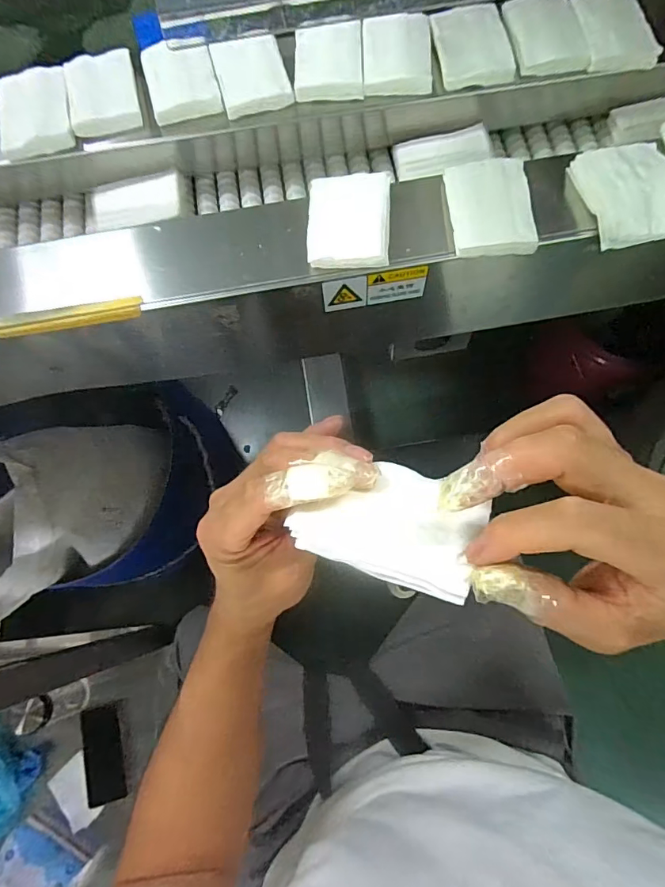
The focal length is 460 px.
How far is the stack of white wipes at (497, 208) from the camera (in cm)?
43.3
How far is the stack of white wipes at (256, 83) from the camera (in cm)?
49.8
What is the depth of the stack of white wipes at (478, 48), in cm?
49.7
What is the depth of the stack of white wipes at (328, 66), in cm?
49.7
